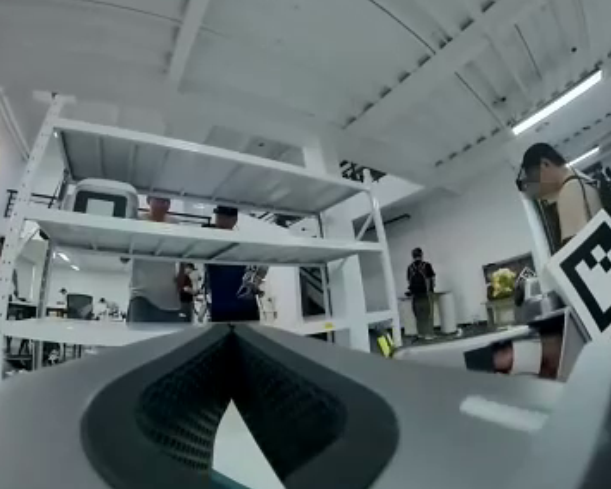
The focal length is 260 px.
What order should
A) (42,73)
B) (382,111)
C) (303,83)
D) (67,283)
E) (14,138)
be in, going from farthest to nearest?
(67,283) → (14,138) → (382,111) → (303,83) → (42,73)

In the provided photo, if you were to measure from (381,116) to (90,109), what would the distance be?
461.0 centimetres

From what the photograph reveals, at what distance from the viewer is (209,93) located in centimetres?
171.6

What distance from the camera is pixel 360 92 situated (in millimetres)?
2142

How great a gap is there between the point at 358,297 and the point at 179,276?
4.290ft

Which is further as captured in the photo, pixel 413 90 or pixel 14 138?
pixel 14 138

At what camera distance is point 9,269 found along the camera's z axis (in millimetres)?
484

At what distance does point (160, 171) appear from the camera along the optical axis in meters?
1.170

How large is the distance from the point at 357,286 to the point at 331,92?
1.636 metres

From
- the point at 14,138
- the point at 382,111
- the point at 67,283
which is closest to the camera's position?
the point at 382,111

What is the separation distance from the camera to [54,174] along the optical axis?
148.32 inches

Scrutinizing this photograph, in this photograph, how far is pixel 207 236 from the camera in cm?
97.7

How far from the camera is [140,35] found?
1.107 meters

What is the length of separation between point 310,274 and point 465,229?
2.952 meters

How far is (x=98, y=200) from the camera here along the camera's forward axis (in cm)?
82.5

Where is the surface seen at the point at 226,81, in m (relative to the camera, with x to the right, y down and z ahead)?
(-0.573, -1.294, 1.730)

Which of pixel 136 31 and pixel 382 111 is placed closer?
pixel 136 31

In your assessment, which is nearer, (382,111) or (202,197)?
(202,197)

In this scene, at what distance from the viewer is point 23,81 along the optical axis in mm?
829

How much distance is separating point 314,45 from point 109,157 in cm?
160.0

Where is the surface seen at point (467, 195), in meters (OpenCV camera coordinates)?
(2.965, -0.785, 4.554)

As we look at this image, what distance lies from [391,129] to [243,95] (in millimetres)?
1736

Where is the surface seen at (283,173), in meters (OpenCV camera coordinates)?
(-0.114, -0.393, 1.397)
